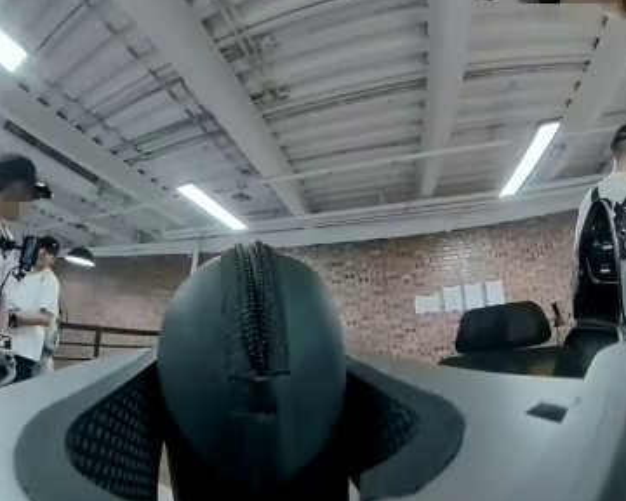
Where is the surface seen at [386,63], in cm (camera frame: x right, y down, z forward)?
(64.4, -138.7, 174.0)

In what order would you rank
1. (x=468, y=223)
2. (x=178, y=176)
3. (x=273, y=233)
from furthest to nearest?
(x=273, y=233) → (x=468, y=223) → (x=178, y=176)

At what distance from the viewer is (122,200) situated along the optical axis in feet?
10.743

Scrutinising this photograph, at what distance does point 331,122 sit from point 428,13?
127.0 cm

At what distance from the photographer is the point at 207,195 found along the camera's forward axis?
239.1cm

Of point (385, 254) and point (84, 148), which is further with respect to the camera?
point (385, 254)

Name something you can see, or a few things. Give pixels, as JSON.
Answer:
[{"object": "zipper", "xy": [254, 310]}]

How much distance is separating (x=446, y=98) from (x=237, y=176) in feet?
7.988

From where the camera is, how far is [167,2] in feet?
2.886

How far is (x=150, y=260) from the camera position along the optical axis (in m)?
4.388

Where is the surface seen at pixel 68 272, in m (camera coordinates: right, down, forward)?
(-5.557, 0.765, 4.464)

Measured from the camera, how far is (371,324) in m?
3.558

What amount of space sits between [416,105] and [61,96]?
132.52 inches

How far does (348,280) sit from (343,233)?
2.246 ft

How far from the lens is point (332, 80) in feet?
6.148

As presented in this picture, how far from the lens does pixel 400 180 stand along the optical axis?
346.2cm

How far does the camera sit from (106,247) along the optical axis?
4.268 m

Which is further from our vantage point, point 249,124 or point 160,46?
point 249,124
